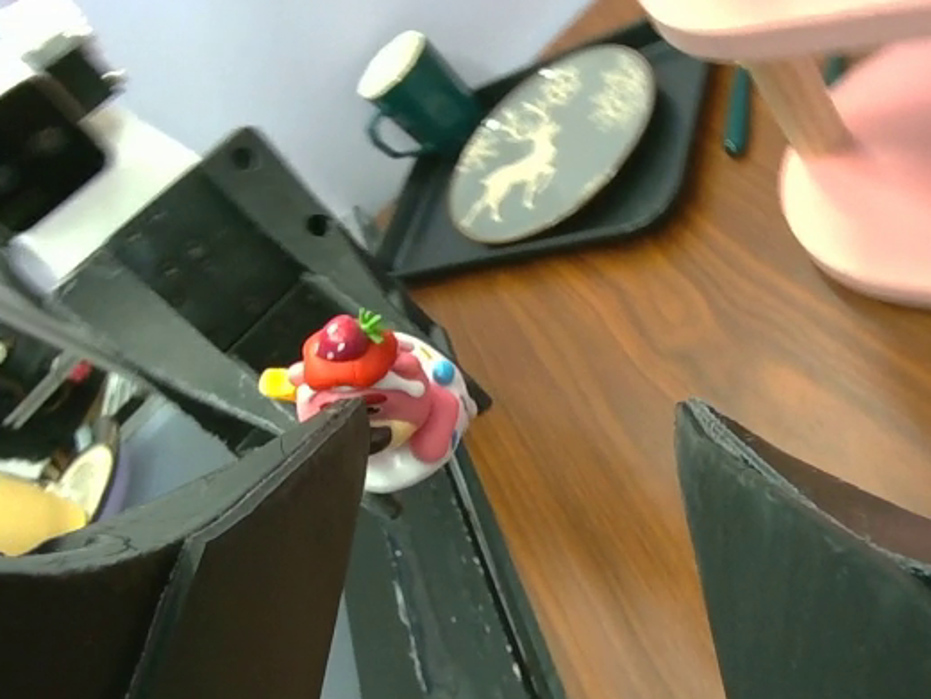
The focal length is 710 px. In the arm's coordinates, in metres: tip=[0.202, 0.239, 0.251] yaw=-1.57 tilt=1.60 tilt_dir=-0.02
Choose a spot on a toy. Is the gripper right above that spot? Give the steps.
Toy: pixel (411, 390)
Where the gripper would land: (857, 671)
Offset right in the image ≈ -0.019 m
Offset up in the image ≈ 0.006 m
Image right, in the arm's axes = (cos(yaw), sin(yaw)) = (cos(-1.57), sin(-1.57)) = (0.001, -1.000)
Image up, in the arm's axes = (-sin(yaw), cos(yaw)) = (1.000, 0.001)
Move = offset right * image right + offset up * image up = -0.019 * (0.001, -1.000) + 0.006 * (1.000, 0.001) = (0.006, 0.019) m
Goal = tip + move = (0.202, 0.239) + (0.006, 0.019) = (0.208, 0.258) m
Length of the move = sqrt(0.006^2 + 0.019^2) = 0.01992 m
Lined up (within 0.02 m)? 0.01992 < 0.02, so yes
